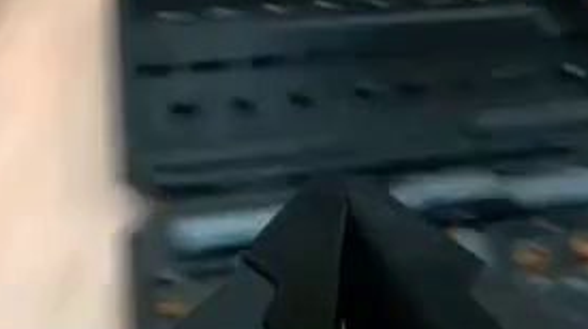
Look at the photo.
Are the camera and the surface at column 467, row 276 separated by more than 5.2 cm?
Yes
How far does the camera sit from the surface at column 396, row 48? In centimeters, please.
Its depth is about 23.4 cm.
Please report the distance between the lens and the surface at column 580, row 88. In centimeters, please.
23.1 cm, roughly.
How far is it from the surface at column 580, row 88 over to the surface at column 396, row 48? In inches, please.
Approximately 2.4 in.
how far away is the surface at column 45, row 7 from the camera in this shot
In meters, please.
It's roughly 0.237 m from the lens.
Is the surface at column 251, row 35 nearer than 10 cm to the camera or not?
No
